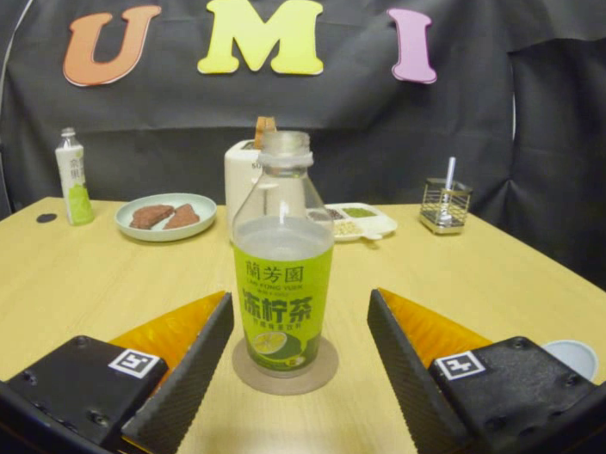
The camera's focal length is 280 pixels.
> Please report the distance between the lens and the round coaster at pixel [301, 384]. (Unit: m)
Approximately 0.165 m.
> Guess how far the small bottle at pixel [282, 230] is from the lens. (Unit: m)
Approximately 0.146 m.
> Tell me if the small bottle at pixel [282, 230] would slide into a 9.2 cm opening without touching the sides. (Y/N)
Y.
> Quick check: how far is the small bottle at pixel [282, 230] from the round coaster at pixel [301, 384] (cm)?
Approximately 15.6 cm.
